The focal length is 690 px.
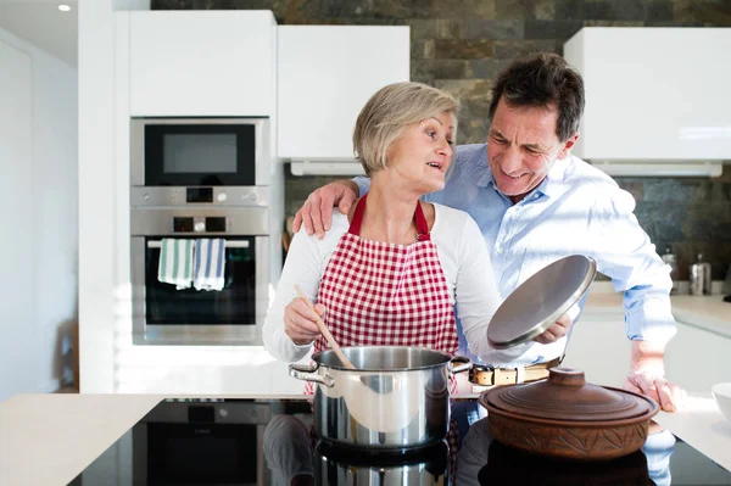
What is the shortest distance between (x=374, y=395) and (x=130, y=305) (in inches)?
98.8

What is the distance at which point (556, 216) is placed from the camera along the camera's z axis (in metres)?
2.00

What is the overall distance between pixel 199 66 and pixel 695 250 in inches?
111

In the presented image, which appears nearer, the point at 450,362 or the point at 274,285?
the point at 450,362

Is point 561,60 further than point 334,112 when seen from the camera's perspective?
No

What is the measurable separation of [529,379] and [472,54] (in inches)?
97.5

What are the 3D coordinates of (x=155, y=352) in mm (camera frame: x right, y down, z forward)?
(-979, 511, 3201)

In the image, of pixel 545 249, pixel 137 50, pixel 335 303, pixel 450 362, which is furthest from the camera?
pixel 137 50

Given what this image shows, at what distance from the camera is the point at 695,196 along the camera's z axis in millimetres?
3824

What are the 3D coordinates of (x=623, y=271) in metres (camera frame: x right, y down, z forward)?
(0.74, 0.08, 1.97)

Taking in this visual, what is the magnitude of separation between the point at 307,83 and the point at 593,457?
2.63m

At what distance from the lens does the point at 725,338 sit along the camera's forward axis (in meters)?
2.83

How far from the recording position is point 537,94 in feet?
5.75

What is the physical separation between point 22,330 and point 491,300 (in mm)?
4201

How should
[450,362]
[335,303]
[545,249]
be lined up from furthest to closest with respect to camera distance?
[545,249] → [335,303] → [450,362]

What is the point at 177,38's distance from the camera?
3174 millimetres

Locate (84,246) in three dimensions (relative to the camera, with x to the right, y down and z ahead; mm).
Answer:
(-1287, 17, 3150)

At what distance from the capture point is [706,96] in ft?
10.8

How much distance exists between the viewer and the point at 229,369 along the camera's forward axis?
3.20m

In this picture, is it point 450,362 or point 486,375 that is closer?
point 450,362

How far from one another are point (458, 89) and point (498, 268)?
6.65 ft

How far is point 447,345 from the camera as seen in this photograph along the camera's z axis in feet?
5.14

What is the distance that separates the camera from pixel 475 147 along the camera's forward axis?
2049mm
